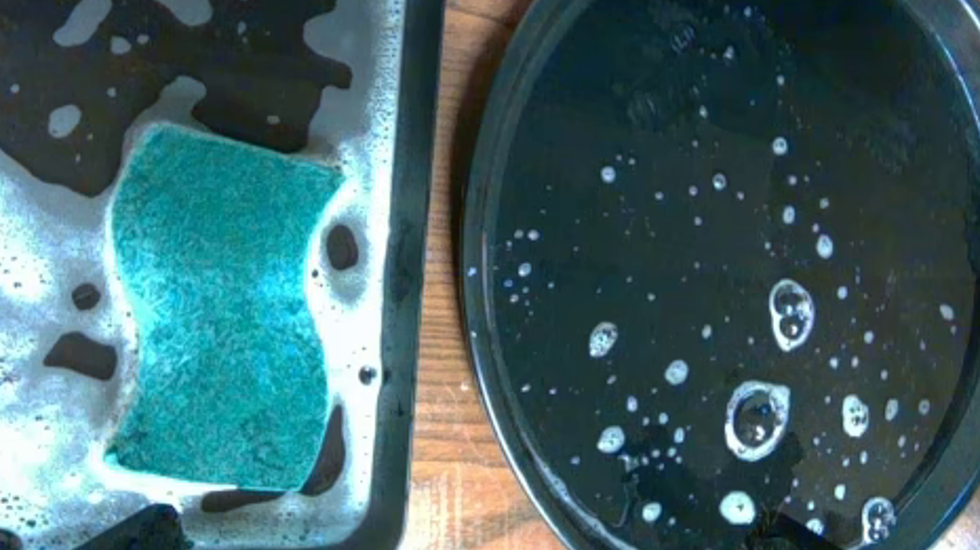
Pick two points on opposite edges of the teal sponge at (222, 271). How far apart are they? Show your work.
Physical span: about 11.3 cm
Endpoints: (208, 481), (231, 142)
Apparent span = sqrt((231 - 208)^2 + (481 - 142)^2) = 340 px
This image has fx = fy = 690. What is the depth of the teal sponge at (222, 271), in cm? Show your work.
Depth = focal length * physical span / apparent span = 690 * 11.3 / 340 = 22.9 cm
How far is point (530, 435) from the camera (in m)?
0.293
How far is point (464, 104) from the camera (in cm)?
28.3
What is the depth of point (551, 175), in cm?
29.3
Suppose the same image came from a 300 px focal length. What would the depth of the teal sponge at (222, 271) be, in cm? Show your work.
Depth = focal length * physical span / apparent span = 300 * 11.3 / 340 = 10.0 cm
